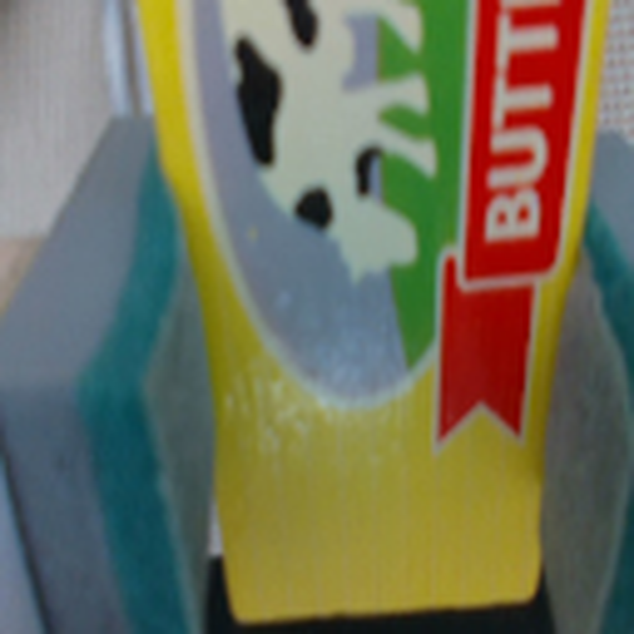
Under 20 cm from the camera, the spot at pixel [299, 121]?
Yes.

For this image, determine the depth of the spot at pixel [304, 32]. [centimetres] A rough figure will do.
7 cm.

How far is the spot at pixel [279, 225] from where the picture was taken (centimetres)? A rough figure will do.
8 cm.

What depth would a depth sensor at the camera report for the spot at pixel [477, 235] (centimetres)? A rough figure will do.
8 cm.

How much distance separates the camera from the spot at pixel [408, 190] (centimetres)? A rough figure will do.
7 cm.

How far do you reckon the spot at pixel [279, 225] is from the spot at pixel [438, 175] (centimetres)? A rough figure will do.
2 cm.

